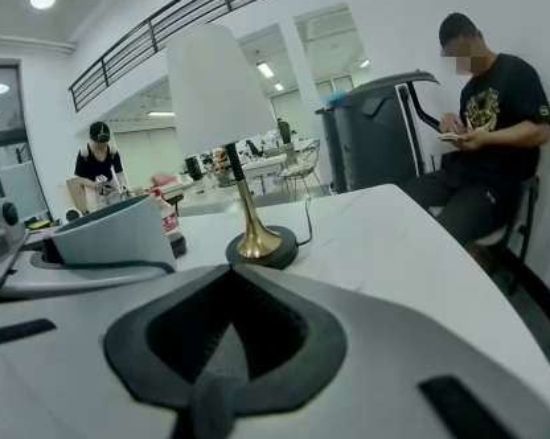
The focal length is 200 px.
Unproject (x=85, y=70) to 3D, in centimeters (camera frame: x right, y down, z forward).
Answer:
(-417.3, -321.2, 237.1)

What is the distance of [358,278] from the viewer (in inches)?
10.61

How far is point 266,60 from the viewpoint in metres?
3.257

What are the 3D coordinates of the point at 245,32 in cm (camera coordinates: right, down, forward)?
(-27.4, -249.0, 194.9)

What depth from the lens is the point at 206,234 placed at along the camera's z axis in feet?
1.619

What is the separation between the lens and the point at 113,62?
2.327 m

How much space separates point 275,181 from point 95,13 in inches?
216.50

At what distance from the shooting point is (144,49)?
7.247ft

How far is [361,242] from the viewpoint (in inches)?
13.17

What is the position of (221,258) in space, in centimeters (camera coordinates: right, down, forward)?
(-10.0, 7.7, 38.0)

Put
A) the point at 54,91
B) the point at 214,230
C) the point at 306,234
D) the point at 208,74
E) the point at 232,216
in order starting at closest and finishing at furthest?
1. the point at 208,74
2. the point at 306,234
3. the point at 214,230
4. the point at 232,216
5. the point at 54,91

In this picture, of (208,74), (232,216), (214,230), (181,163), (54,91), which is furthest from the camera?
(181,163)

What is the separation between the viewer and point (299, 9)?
1.734 meters

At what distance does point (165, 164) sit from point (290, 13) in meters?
5.748

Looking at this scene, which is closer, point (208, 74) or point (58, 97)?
point (208, 74)

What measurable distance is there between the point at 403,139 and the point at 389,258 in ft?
3.386

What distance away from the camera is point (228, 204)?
3897mm

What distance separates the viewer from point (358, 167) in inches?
46.43

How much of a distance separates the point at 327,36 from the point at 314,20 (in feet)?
2.975

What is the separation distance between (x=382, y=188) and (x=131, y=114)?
566.2 cm

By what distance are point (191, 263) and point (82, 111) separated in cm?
542.0

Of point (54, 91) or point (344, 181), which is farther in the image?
point (54, 91)
